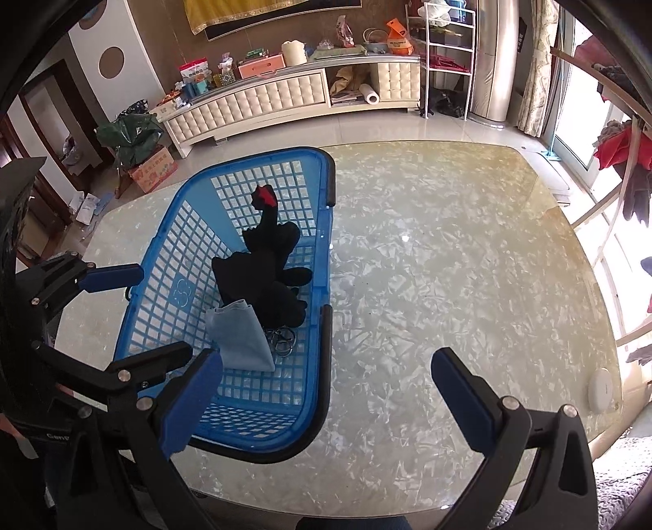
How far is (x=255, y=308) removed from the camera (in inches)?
9.01

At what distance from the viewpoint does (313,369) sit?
0.393 feet

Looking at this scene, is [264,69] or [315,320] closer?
[315,320]

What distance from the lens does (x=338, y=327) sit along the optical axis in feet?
0.868

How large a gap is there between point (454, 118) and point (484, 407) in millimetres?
1791

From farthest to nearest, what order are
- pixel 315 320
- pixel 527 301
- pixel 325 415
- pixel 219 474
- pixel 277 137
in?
pixel 277 137 > pixel 527 301 > pixel 219 474 > pixel 315 320 > pixel 325 415

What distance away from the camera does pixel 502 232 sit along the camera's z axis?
289 mm

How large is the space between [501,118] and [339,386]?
1890 millimetres

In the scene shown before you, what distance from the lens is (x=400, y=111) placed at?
1.321 m

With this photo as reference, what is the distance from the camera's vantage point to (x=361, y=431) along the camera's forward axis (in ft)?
0.681

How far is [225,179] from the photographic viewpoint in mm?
248

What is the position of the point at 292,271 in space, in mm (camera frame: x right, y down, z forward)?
(-37, -7, 265)

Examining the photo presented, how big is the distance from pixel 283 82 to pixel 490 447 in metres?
1.621

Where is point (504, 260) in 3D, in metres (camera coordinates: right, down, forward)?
(0.232, -0.022, 0.268)

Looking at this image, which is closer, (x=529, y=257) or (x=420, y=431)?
(x=420, y=431)

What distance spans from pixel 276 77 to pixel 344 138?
568 millimetres

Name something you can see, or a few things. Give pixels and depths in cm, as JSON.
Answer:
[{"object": "black plush bird", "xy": [265, 277], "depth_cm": 23.8}, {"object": "folded light blue cloth", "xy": [241, 338], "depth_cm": 22.7}, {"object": "blue lattice basket", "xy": [261, 153], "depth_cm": 23.3}, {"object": "table", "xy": [448, 265], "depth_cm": 27.9}]

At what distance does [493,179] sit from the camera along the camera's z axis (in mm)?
343
